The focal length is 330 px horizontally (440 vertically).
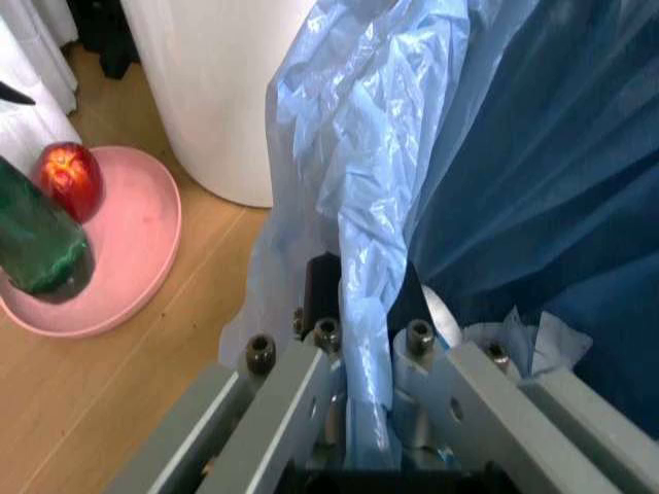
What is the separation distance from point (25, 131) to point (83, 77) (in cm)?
21.1

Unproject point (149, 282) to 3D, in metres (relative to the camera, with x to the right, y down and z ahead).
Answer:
(-0.213, 0.029, 0.395)

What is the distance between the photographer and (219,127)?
0.381m

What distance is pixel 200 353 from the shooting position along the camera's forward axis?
38.9 cm

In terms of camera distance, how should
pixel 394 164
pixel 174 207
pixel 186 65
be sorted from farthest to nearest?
pixel 174 207 > pixel 186 65 > pixel 394 164

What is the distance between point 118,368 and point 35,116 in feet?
0.793

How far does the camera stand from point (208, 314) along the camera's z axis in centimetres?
40.8

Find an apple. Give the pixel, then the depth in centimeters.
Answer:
[71,173], 37.8 centimeters

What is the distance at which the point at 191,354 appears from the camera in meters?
0.387

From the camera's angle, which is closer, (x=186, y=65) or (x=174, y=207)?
(x=186, y=65)

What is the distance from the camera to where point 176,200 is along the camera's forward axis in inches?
16.96

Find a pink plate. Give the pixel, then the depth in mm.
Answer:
(135, 248), 412 mm

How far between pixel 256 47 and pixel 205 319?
0.242 metres

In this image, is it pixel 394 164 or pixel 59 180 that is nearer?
pixel 394 164

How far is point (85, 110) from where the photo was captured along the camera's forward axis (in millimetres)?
510

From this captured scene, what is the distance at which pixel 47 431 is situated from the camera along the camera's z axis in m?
0.341

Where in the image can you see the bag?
[390, 206]

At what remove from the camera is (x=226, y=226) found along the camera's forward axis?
458 millimetres

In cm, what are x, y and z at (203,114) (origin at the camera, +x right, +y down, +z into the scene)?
(-14.1, -11.5, 37.6)

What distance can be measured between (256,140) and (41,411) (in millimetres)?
317
